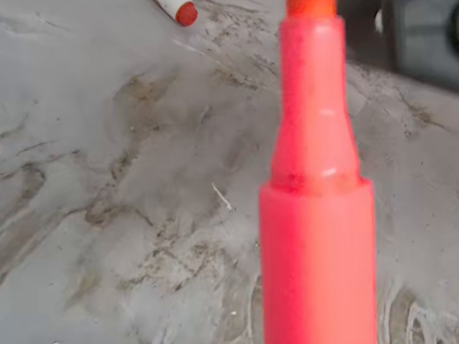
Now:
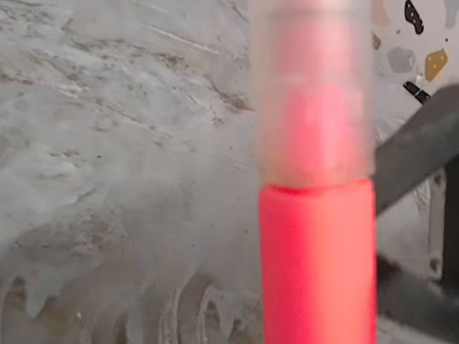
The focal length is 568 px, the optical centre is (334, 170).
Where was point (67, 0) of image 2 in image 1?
[277, 7]
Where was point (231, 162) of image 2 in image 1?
[423, 178]
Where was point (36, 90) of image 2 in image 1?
[260, 95]
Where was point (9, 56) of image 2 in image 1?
[237, 61]
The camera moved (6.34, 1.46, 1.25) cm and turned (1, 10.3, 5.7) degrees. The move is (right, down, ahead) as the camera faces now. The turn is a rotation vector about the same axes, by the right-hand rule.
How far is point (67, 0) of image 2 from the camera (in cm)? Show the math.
In image 1: (277, 7)
Lens distortion: small, but non-square pixels can throw off triangulation
Depth by eye ≈ 42.8 cm
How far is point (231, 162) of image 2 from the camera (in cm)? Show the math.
In image 1: (423, 178)
Lens distortion: small
Corrected for the turn = (423, 178) rotated by (-1, -10.3, -5.7) degrees = (321, 184)
Disparity in x = 321 - 231 = 90 px
Pixels from centre = 321 - 334 = -13 px
Depth = (focal length × move right - pixels from centre × move ahead) / disparity = (568 × 6.34 - (-13) × 1.25) / 90 = (3601.12 - (-16.25)) / 90 = 3617.37 / 90 = 40.2 cm
